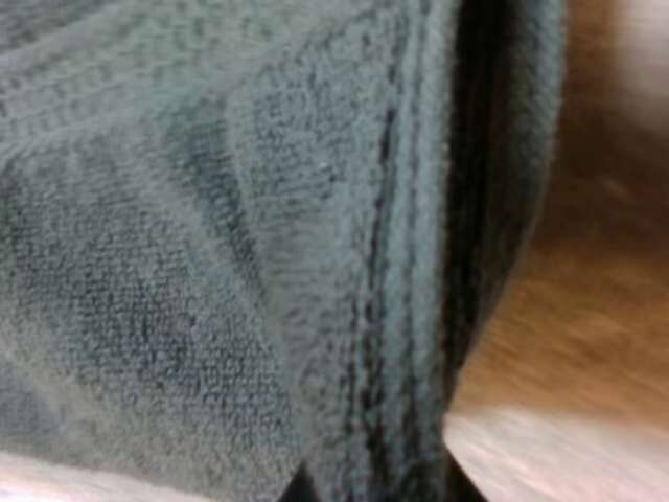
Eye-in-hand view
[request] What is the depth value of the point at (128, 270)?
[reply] About 16.0 cm
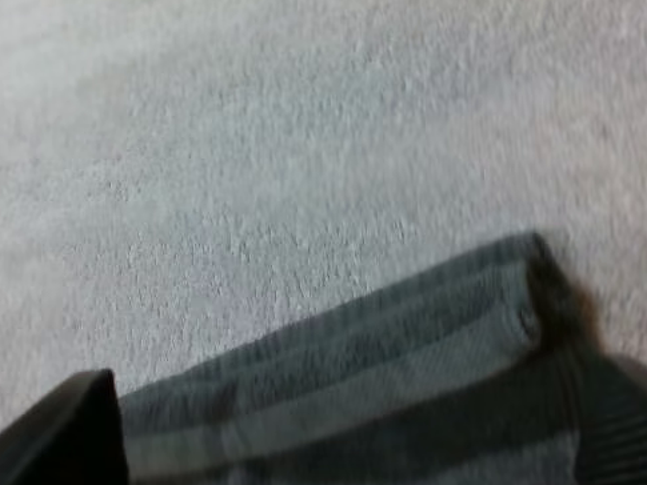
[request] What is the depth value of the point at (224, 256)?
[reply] About 39.0 cm
